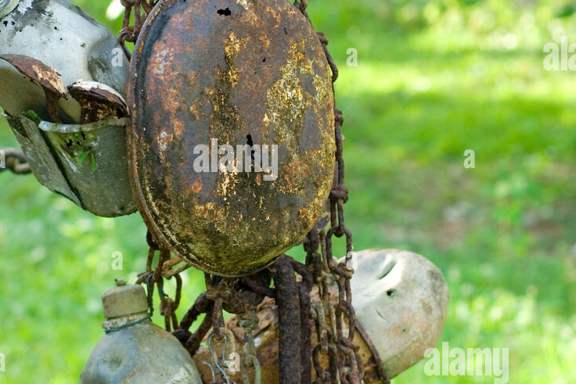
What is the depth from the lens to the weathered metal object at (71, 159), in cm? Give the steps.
Opposite edges: (7, 121), (126, 121)
Physical size across the line of sight: about 7.8 cm
Size in pixels = 126 - 7 = 119 px
Focal length: about 3640 px
Depth = focal length * physical size / size in pixels = 3640 * 7.8 / 119 = 238.6 cm
